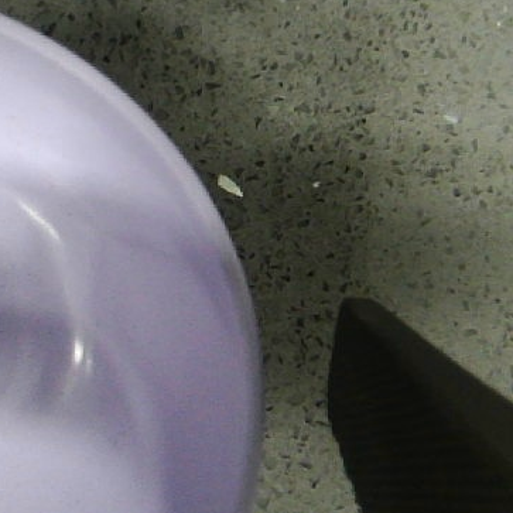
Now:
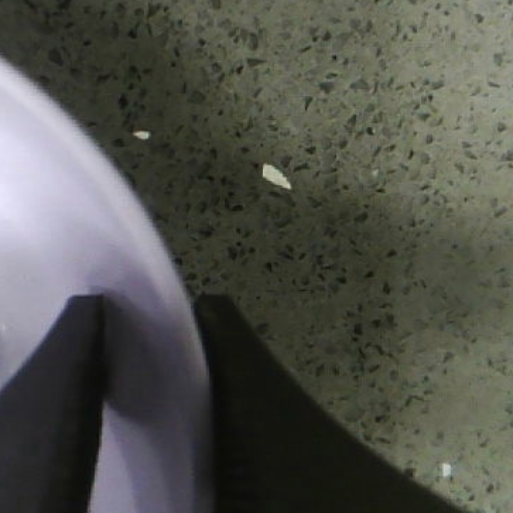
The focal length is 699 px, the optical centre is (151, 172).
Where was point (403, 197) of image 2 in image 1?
[340, 206]
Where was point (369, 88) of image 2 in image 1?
[310, 111]
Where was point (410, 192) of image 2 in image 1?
[346, 202]
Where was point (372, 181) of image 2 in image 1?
[313, 191]
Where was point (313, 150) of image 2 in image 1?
[261, 163]
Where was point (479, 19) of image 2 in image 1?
[405, 54]
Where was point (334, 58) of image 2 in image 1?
[280, 85]
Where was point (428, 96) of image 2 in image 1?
[362, 120]
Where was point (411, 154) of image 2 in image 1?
[347, 169]
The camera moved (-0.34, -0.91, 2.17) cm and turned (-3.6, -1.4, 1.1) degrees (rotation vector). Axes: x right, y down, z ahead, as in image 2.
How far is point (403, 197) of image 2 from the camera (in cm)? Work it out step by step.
Same point in image 1: (340, 206)
Lens distortion: small
With the camera's turn undone = (340, 206) rotated by (3.6, 1.4, -1.1) degrees = (358, 158)
Parallax in x = 358 - 403 = -45 px
Pixels from centre = 358 - 151 = 207 px
Depth = (focal length * move right - pixels from centre * move ahead) / parallax = (699 * (-0.34) - 207 * 2.17) / (-45) = (-237.66 - 449.19) / (-45) = -686.85 / (-45) = 15.3 cm
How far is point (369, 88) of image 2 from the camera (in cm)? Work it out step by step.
Same point in image 1: (310, 111)
Lens distortion: small
With the camera's turn undone = (310, 111) rotated by (3.6, 1.4, -1.1) degrees = (328, 63)
Parallax in x = 328 - 369 = -41 px
Pixels from centre = 328 - 151 = 177 px
Depth = (focal length * move right - pixels from centre * move ahead) / parallax = (699 * (-0.34) - 177 * 2.17) / (-41) = (-237.66 - 384.09) / (-41) = -621.75 / (-41) = 15.2 cm
